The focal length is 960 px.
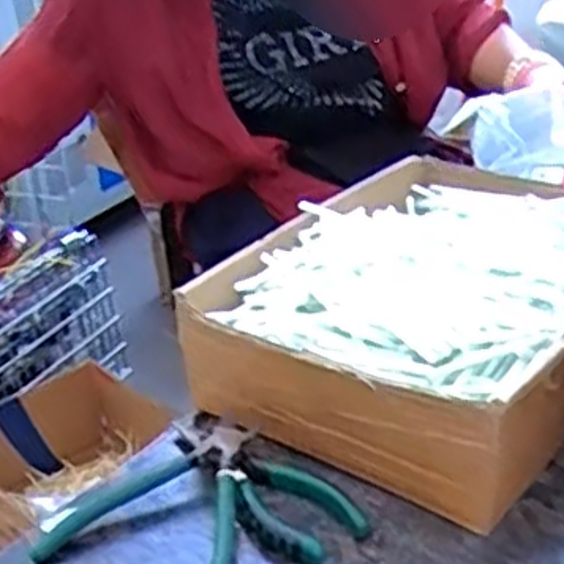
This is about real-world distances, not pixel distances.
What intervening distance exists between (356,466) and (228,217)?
22.36 inches

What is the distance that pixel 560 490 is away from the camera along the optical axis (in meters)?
0.584

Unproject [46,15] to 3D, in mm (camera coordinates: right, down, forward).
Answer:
(-261, -297, 1070)

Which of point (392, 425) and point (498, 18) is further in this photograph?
point (498, 18)

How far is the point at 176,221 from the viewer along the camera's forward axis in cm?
118.8

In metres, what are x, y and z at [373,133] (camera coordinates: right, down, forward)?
(0.111, -0.180, 1.157)

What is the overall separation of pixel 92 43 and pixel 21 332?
1.664 feet

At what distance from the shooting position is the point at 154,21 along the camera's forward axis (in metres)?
1.074

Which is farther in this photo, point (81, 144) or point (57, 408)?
point (81, 144)

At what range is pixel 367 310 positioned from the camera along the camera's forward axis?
60.3 cm

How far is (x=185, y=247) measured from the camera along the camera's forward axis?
1135 mm

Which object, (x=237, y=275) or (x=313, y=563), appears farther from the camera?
(x=237, y=275)

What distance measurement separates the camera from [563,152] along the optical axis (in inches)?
30.81

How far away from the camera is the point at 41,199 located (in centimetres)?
153.0

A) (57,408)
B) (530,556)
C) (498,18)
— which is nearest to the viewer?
(530,556)

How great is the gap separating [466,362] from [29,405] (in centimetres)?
79.3

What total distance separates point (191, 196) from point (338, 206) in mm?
509

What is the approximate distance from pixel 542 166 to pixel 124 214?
5.453ft

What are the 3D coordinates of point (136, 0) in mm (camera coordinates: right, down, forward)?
(-159, -308, 1050)

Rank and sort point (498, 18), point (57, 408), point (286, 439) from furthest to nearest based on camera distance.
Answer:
point (57, 408), point (498, 18), point (286, 439)

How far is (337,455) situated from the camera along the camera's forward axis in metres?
0.598

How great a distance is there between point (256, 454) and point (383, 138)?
2.121ft

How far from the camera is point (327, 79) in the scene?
1.091m
